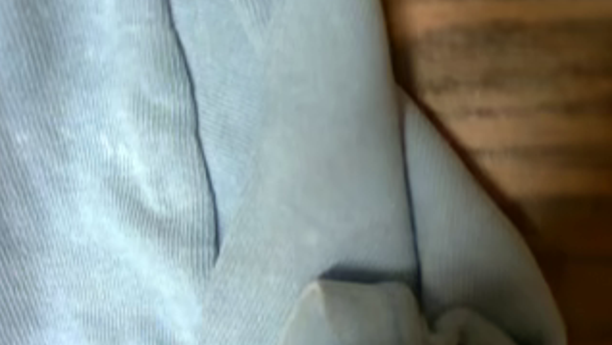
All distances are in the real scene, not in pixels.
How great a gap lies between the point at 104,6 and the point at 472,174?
69 millimetres

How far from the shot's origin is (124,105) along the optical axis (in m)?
0.114

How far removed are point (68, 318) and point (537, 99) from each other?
93mm

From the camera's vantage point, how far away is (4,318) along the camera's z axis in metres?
0.127

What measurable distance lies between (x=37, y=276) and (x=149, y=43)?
0.159ft

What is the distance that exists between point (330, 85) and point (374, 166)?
0.56 inches

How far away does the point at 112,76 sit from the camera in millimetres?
114

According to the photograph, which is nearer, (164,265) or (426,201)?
(426,201)

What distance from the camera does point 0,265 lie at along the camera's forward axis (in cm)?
12.5

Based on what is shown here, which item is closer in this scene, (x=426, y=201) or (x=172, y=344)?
(x=426, y=201)

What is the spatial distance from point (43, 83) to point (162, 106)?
2.3 centimetres

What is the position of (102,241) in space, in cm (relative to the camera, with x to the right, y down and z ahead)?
(-3.5, 1.2, 12.0)

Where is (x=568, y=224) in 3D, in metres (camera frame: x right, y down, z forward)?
(0.041, 0.008, 0.092)

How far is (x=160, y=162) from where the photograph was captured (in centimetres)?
11.3

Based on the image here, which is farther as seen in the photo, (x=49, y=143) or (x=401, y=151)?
(x=49, y=143)

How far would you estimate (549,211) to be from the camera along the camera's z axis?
0.306ft

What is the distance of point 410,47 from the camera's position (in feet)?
0.320

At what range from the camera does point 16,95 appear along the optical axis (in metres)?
0.118

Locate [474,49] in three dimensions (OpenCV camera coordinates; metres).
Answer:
(0.026, -0.019, 0.094)

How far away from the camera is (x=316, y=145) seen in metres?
0.099

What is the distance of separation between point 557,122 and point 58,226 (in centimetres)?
8.9
